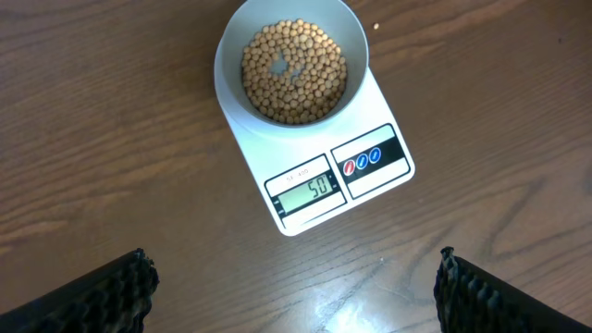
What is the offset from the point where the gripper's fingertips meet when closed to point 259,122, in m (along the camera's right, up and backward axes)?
(-0.033, 0.072, -0.163)

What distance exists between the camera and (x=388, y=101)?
32.4 centimetres

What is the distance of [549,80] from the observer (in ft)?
1.080

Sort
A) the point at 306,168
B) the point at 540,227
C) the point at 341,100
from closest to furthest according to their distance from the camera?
the point at 341,100, the point at 306,168, the point at 540,227

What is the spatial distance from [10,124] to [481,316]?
434 mm

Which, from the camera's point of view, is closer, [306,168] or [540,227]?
[306,168]

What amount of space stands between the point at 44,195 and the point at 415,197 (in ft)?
1.278

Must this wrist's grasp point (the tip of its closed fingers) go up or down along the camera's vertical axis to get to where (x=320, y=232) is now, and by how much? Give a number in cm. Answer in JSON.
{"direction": "down", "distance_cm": 3.4}

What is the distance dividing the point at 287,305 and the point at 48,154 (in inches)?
11.67

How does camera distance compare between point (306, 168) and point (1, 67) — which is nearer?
point (306, 168)

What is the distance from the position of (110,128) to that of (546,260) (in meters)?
0.483

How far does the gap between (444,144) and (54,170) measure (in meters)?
0.415

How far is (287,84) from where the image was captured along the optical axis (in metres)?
0.271

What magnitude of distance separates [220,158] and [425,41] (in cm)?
25.8

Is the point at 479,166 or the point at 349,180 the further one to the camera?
the point at 479,166

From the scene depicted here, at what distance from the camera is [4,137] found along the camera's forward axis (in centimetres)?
31.4

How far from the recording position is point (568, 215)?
1.046ft

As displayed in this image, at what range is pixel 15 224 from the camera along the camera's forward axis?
0.308 m

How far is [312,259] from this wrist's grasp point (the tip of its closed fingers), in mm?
225

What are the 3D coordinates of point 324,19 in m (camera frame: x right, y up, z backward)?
(0.023, 0.132, -0.269)

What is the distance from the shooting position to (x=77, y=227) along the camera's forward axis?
0.309 metres

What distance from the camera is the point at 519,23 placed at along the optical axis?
33.3 centimetres

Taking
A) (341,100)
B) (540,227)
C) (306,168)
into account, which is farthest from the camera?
(540,227)

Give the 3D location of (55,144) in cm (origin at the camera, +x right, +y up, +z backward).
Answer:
(-25.8, 2.4, -31.5)

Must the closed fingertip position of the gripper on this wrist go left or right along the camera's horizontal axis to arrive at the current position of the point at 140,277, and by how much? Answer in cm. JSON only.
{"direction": "left", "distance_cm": 4.7}

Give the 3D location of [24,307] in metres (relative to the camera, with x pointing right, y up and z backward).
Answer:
(-0.056, -0.029, -0.061)

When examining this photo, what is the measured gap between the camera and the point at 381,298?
31.0 centimetres
